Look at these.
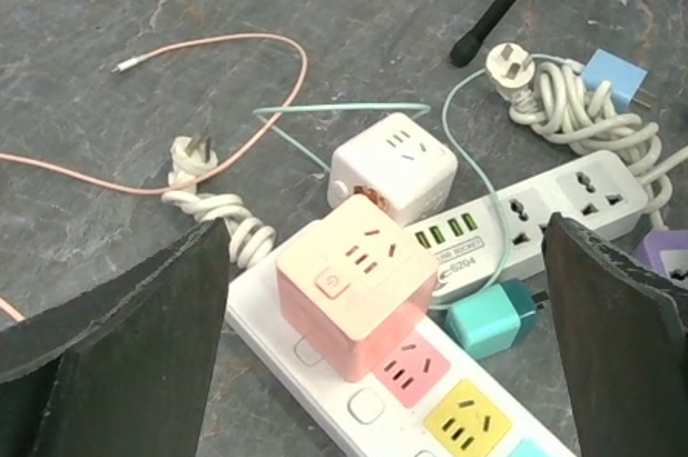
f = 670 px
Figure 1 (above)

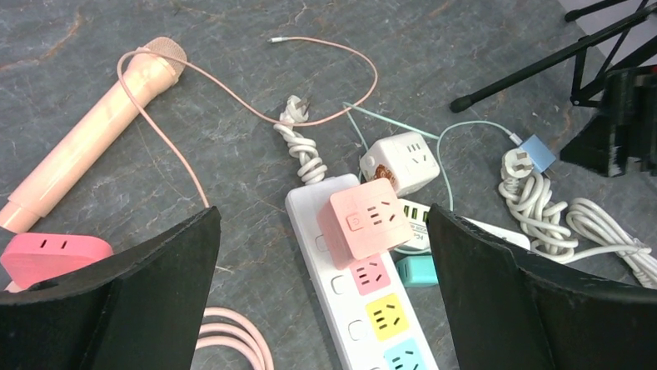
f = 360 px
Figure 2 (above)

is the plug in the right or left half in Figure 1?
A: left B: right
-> B
